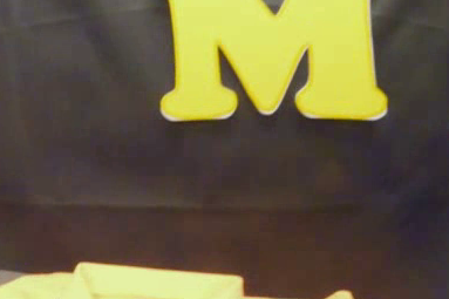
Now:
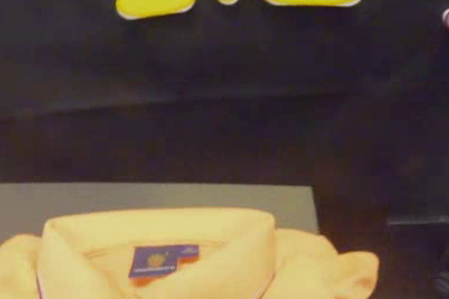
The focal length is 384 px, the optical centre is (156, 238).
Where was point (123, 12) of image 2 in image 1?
[167, 112]
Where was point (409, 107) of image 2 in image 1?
[417, 216]
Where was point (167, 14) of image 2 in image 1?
[208, 119]
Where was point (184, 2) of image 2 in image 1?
[226, 109]
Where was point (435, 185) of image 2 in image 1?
[435, 290]
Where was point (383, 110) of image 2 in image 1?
[393, 220]
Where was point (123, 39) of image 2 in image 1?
[162, 139]
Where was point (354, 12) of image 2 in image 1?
[378, 124]
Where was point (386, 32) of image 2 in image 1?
[403, 141]
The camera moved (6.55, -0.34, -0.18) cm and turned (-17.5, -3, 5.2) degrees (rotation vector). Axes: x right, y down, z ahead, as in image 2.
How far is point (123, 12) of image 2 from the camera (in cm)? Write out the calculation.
In image 1: (167, 112)
Lens distortion: too large to triangulate
Depth by eye: about 48.6 cm
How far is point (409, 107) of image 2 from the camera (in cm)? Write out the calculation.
In image 1: (417, 216)
Lens distortion: too large to triangulate
Depth by eye: about 56.3 cm
